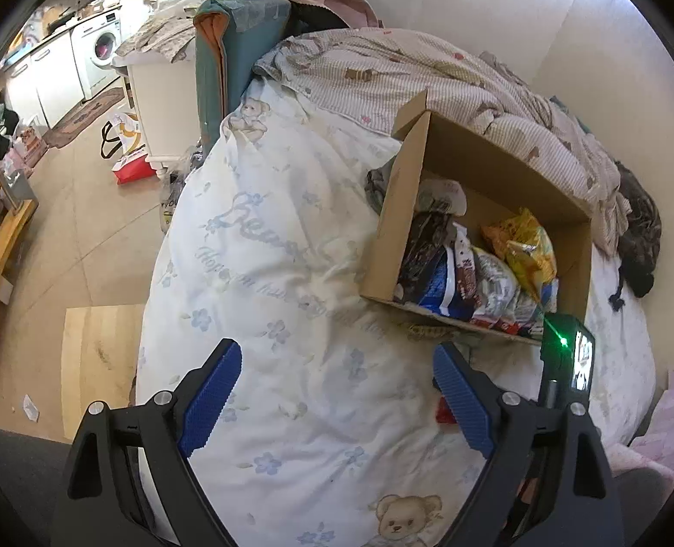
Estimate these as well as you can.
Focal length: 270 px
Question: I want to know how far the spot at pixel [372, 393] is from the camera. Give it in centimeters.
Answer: 22.9

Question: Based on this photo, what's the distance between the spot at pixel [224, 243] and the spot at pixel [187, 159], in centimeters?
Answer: 59.5

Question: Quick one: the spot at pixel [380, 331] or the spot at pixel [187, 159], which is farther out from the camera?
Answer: spot at pixel [187, 159]

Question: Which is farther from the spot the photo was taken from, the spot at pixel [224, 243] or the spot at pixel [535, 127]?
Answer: spot at pixel [535, 127]

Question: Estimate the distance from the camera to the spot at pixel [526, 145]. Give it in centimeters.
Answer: 38.9

